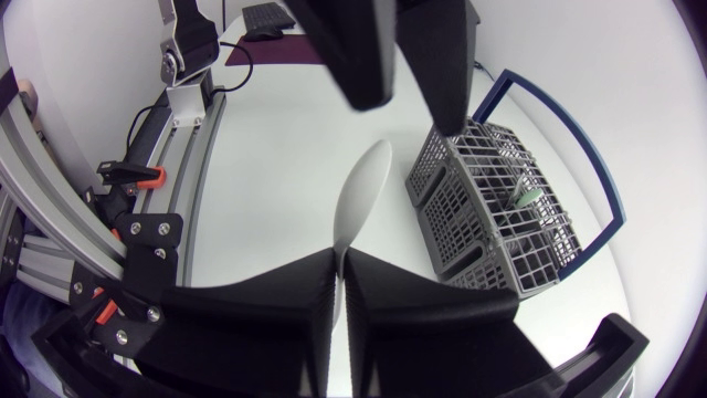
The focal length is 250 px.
The camera depth at the surface at (524,154) is 275 millimetres.
The camera depth at the surface at (499,173) is 246 millimetres.
The camera depth at the surface at (523,7) is 542 millimetres.
The camera depth at the surface at (273,87) is 479 millimetres.
The camera depth at the surface at (493,117) is 577 millimetres.
The camera depth at the surface at (240,254) is 259 millimetres.
